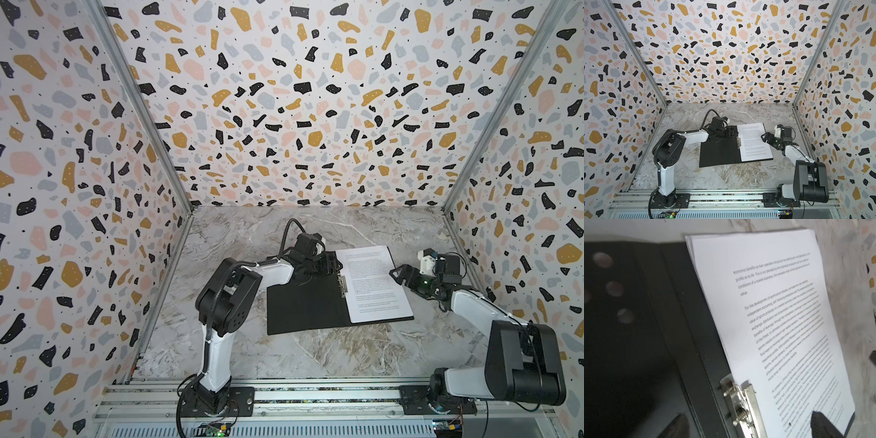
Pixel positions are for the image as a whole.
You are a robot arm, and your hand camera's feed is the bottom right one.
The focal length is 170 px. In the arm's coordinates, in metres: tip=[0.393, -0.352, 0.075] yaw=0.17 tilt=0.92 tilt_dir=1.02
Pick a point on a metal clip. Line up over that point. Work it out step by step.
Metal clip: at (745, 417)
Where the gripper would land: (705, 407)
Offset right in the picture ≈ 0.040 m
Offset up in the picture ≈ -0.015 m
Picture right, in the arm's axes = (cos(yaw), sin(yaw)) = (cos(0.17), sin(0.17)) = (0.986, 0.169)
Picture up, in the arm's axes = (-sin(yaw), cos(yaw)) = (-0.169, 0.986)
Move = offset right × picture right + offset up × picture up = 0.040 × (0.986, 0.169) + (-0.015) × (-0.169, 0.986) = (0.042, -0.008) m
New position = tip + move = (0.393, -0.352) + (0.042, -0.008) = (0.435, -0.360) m
Length of the move = √(0.042² + (-0.008)²) = 0.043 m
Already lined up (within 0.02 m)? 0.043 ≥ 0.02, so no
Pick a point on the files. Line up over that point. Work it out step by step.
Files: at (774, 312)
Where the gripper would land: (705, 407)
Offset right in the picture ≈ 0.078 m
Offset up in the picture ≈ 0.081 m
Picture right, in the arm's axes = (cos(yaw), sin(yaw)) = (cos(0.17), sin(0.17)) = (0.986, 0.169)
Picture up, in the arm's axes = (-sin(yaw), cos(yaw)) = (-0.169, 0.986)
Move = offset right × picture right + offset up × picture up = 0.078 × (0.986, 0.169) + 0.081 × (-0.169, 0.986) = (0.063, 0.093) m
New position = tip + move = (0.393, -0.352) + (0.063, 0.093) = (0.456, -0.259) m
Length of the move = √(0.063² + 0.093²) = 0.112 m
Already lined up (within 0.02 m)? 0.112 ≥ 0.02, so no
